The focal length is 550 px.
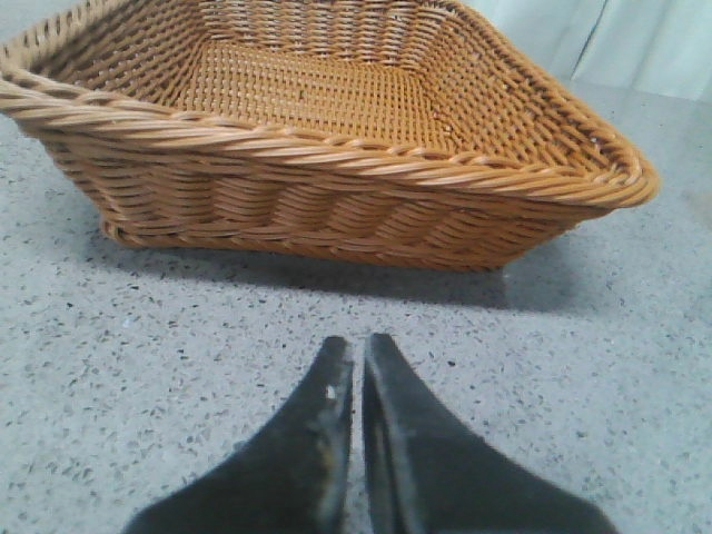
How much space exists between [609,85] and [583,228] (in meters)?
0.395

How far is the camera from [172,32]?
347 millimetres

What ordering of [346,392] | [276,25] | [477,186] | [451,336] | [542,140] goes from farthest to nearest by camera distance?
[276,25] > [542,140] > [451,336] > [477,186] > [346,392]

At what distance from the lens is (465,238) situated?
0.215m

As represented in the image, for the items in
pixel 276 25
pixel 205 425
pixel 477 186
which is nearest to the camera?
pixel 205 425

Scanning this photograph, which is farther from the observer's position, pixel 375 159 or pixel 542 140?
pixel 542 140

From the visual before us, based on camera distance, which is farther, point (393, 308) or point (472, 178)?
point (393, 308)

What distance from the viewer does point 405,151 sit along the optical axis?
0.180m

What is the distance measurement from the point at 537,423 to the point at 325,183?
106 millimetres

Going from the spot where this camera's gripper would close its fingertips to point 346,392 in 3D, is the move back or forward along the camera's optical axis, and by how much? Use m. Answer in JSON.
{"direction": "back", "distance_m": 0.029}

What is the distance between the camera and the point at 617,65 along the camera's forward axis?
0.617m

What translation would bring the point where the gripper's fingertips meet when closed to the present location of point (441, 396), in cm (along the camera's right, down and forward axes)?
(2.8, 1.7, 6.7)

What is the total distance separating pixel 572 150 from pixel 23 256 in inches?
9.06

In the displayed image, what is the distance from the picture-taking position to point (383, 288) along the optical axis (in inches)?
8.89

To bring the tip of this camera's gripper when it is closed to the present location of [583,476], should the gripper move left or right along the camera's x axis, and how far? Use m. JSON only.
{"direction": "right", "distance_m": 0.069}

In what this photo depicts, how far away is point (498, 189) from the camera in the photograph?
0.180 meters

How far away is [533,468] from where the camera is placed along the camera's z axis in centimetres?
16.7

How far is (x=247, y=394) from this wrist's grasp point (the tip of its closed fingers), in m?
0.063

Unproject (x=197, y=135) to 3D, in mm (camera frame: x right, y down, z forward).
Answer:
(-47, -32, 162)

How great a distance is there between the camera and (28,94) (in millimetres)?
157

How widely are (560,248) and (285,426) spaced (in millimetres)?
239

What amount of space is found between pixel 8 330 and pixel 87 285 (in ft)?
0.096

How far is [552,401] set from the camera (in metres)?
0.192

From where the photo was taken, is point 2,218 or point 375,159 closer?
point 375,159

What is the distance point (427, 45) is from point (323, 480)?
0.441m

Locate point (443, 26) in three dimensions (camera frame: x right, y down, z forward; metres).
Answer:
(0.070, -0.176, 0.444)

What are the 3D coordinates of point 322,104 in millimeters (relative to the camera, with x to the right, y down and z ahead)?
(-23, -92, 360)
